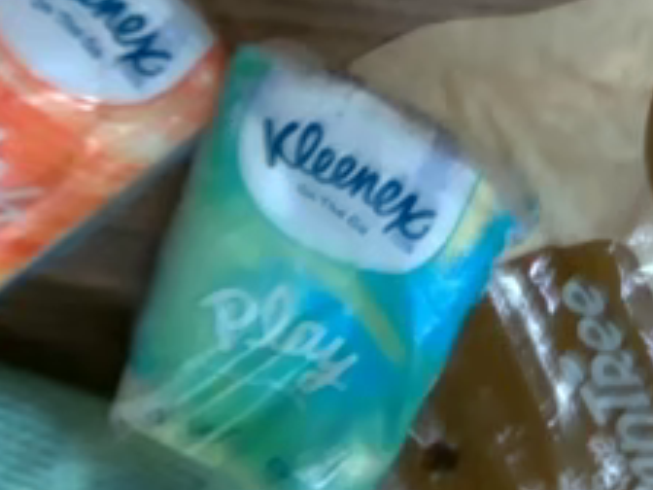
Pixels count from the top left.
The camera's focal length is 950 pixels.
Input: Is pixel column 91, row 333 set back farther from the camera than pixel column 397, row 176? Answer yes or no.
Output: yes
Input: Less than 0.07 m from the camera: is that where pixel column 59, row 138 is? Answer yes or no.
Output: no
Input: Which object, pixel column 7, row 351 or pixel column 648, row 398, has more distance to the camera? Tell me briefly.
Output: Pixel column 7, row 351, I'd say.
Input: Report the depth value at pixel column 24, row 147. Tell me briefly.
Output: Depth: 0.158 m.
